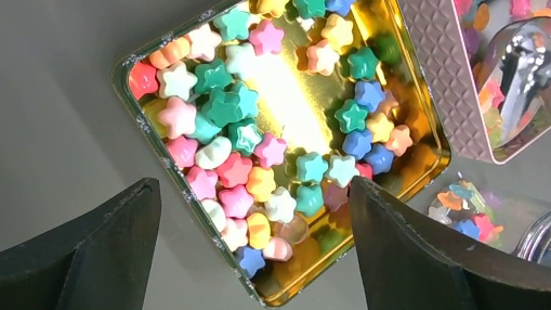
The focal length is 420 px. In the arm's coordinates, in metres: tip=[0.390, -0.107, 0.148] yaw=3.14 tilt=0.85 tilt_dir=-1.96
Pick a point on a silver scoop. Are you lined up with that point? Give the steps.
Silver scoop: pixel (528, 51)
Spot straight below the gripper: (182, 149)
Gap right in the picture ≈ 0.267 m
Gap up in the picture ≈ 0.063 m
Picture right, in the arm's axes = (cos(yaw), sin(yaw)) = (cos(3.14), sin(3.14)) = (-1.000, 0.002)
Picture up, in the arm's axes = (-sin(yaw), cos(yaw)) = (-0.002, -1.000)
Move = gap right × picture right + gap up × picture up = 0.267 × (-1.000, 0.002) + 0.063 × (-0.002, -1.000) = (-0.267, -0.062) m
Target = tip + move = (0.390, -0.107) + (-0.267, -0.062) = (0.123, -0.169) m
Distance to move = √((-0.267)² + (-0.062)²) = 0.274 m
Lined up (within 0.02 m)? 0.274 ≥ 0.02, so no
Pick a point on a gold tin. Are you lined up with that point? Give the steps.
Gold tin: pixel (297, 103)
Spot straight below the gripper: (182, 149)
Gap right in the picture ≈ 0.083 m
Gap up in the picture ≈ 0.025 m
Picture right, in the arm's axes = (cos(yaw), sin(yaw)) = (cos(3.14), sin(3.14)) = (-1.000, 0.002)
Picture up, in the arm's axes = (-sin(yaw), cos(yaw)) = (-0.002, -1.000)
Move = gap right × picture right + gap up × picture up = 0.083 × (-1.000, 0.002) + 0.025 × (-0.002, -1.000) = (-0.083, -0.025) m
Target = tip + move = (0.390, -0.107) + (-0.083, -0.025) = (0.307, -0.132) m
Distance to move = √((-0.083)² + (-0.025)²) = 0.087 m
Lined up (within 0.02 m)? 0.087 ≥ 0.02, so no
